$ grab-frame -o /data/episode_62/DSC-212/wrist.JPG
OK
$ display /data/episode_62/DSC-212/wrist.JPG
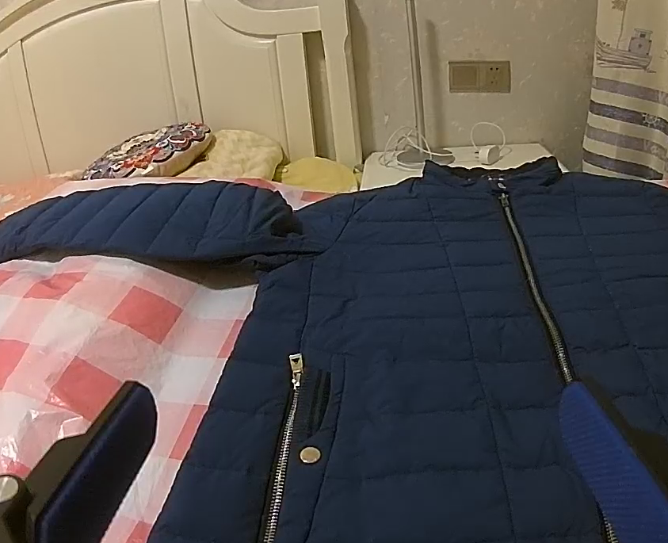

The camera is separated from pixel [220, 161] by 1143 millimeters.
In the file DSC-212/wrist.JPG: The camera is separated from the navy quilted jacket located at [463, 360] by 343 millimeters.
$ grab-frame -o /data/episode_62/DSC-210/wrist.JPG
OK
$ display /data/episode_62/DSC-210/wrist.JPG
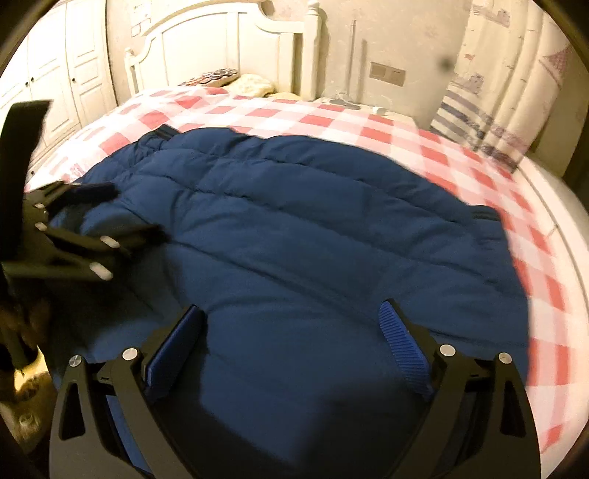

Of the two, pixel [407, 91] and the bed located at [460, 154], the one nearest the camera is the bed located at [460, 154].
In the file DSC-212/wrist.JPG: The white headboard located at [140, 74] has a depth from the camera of 1285 millimeters.
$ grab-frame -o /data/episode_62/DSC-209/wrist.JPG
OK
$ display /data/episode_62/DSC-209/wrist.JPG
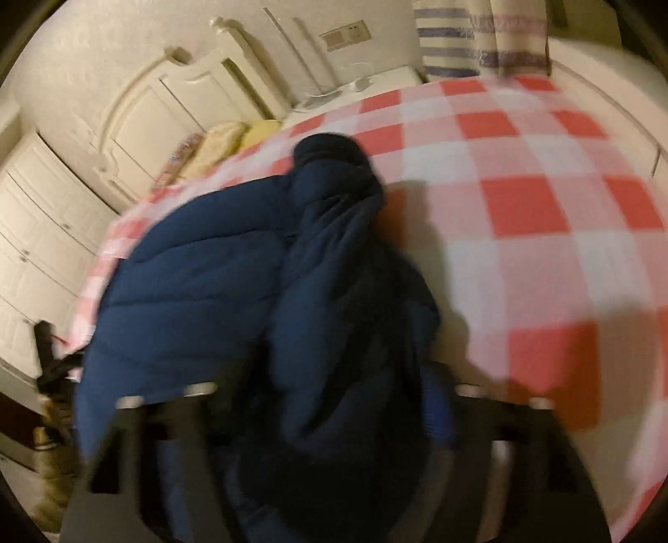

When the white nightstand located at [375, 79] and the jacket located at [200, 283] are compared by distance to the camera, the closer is the jacket.
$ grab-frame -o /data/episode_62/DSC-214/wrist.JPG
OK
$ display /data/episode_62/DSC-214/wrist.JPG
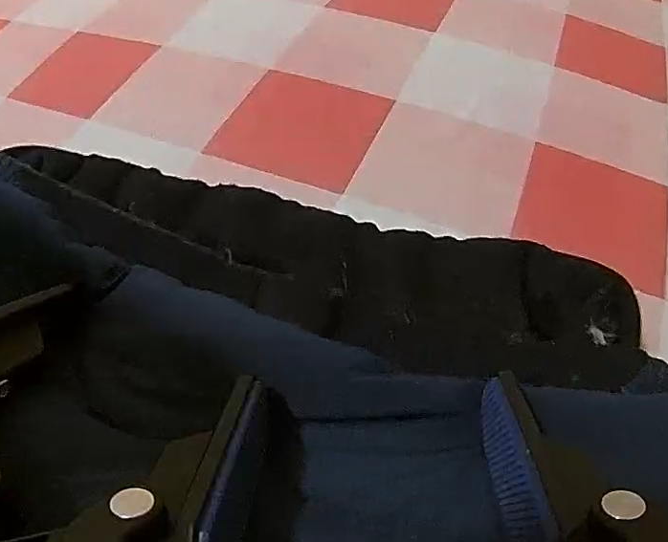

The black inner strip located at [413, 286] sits 154 millimeters from the camera.
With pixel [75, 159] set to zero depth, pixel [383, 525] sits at -86 millimeters.
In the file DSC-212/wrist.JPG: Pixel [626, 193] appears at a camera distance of 551 millimeters.
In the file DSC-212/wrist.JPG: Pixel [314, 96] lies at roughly 1293 millimeters from the camera.
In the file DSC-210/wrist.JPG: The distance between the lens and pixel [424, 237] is 130 millimeters.
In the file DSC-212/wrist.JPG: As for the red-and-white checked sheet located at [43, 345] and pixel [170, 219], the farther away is pixel [170, 219].
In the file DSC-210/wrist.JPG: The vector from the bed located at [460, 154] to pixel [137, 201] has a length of 543 millimeters.
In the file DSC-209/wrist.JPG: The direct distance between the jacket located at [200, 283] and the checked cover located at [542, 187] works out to 249 millimeters.
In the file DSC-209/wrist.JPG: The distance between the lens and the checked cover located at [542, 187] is 129 millimeters.
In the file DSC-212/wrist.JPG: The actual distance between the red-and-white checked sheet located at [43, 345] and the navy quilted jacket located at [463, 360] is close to 351 millimeters.
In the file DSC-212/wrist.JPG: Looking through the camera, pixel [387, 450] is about 285 millimeters away.
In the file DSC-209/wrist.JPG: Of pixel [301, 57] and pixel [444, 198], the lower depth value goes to pixel [444, 198].
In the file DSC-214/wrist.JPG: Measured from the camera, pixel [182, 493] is 83 millimeters away.
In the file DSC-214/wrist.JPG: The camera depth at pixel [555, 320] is 146 millimeters.
